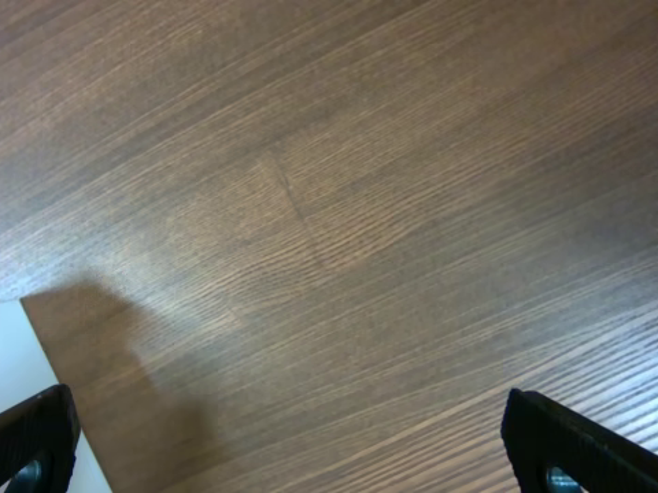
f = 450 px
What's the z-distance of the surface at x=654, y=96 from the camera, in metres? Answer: That's 0.308 metres.
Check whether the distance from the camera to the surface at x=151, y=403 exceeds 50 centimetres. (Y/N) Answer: N
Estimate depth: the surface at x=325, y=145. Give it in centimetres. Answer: About 32.1 centimetres from the camera.
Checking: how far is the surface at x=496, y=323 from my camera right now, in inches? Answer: Close to 12.3 inches.
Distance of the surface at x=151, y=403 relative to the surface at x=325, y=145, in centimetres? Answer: Estimated: 23.2 centimetres.
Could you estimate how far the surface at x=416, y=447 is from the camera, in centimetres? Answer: Roughly 31.6 centimetres from the viewpoint.
